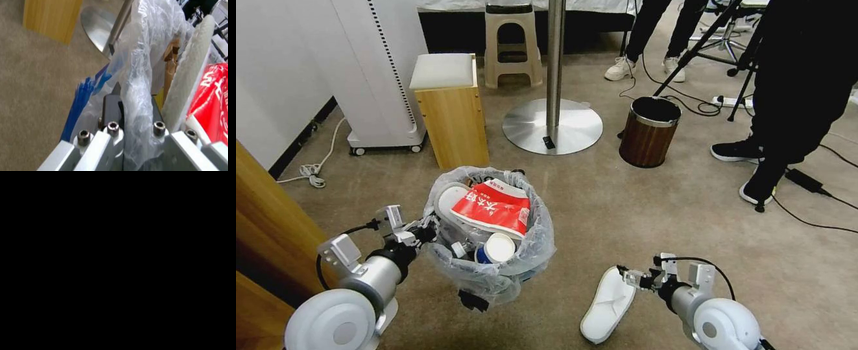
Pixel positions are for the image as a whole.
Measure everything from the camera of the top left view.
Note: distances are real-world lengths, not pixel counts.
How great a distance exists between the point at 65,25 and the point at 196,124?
0.777 metres

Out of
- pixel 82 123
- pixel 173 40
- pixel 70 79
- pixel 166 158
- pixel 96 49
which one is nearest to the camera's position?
pixel 166 158

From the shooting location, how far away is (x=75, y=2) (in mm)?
723

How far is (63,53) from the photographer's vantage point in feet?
2.599

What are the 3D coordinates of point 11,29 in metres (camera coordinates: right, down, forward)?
(-0.484, -0.200, 0.691)

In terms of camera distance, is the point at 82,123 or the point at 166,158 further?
the point at 82,123

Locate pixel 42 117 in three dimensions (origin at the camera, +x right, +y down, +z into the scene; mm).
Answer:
(-273, 92, 548)

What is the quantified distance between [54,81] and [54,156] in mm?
642

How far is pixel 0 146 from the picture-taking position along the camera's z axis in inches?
17.00

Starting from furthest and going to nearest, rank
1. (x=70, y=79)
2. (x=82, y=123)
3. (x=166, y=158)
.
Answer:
1. (x=70, y=79)
2. (x=82, y=123)
3. (x=166, y=158)

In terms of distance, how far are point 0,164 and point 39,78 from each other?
0.294 m

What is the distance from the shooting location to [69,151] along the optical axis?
77 mm

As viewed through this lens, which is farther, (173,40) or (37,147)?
(37,147)

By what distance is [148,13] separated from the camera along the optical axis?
0.445ft

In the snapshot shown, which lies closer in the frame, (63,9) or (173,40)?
(173,40)

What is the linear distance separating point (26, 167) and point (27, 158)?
2.2 centimetres

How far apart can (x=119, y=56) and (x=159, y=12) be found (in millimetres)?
57

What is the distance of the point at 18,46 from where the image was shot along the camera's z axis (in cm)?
65.8

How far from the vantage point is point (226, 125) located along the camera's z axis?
6.09 inches

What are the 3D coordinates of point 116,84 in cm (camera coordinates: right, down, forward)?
(0.2, 0.0, 12.5)

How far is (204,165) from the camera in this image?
0.065m

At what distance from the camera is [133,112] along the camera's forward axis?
91mm

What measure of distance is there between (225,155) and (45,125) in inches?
22.37
